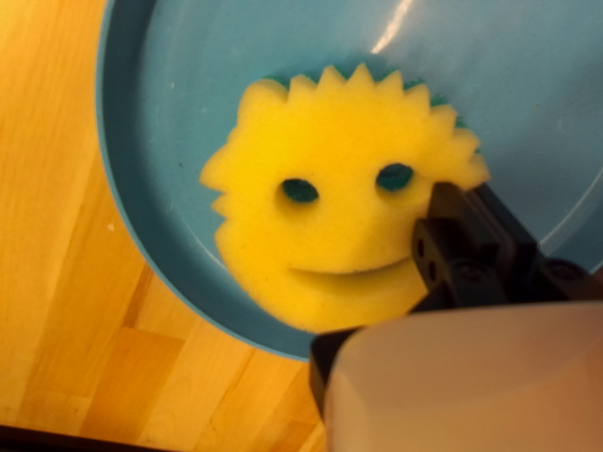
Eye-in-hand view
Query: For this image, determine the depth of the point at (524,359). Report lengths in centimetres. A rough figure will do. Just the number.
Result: 7
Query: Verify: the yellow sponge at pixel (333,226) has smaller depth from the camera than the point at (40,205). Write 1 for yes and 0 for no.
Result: 1
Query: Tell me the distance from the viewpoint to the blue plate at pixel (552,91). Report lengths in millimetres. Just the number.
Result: 204
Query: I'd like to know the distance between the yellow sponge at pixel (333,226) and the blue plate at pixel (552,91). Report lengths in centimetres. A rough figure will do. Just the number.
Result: 12
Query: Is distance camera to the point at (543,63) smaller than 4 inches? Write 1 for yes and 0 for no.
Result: 0
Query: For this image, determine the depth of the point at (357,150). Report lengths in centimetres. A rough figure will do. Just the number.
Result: 15
